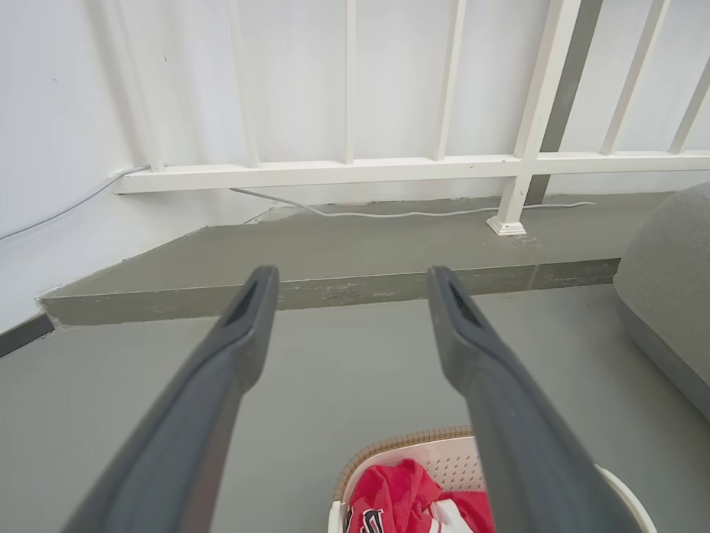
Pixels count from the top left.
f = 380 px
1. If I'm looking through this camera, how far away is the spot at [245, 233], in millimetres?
Somewhere near 895 millimetres.
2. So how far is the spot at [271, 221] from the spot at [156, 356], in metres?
They're about 0.418 metres apart.
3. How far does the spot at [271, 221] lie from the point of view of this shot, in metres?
It's roughly 0.947 metres from the lens.
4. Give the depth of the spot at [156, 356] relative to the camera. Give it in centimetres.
It's roughly 68.2 centimetres from the lens.
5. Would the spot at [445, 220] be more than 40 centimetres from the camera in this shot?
Yes
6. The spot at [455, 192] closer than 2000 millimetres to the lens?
Yes
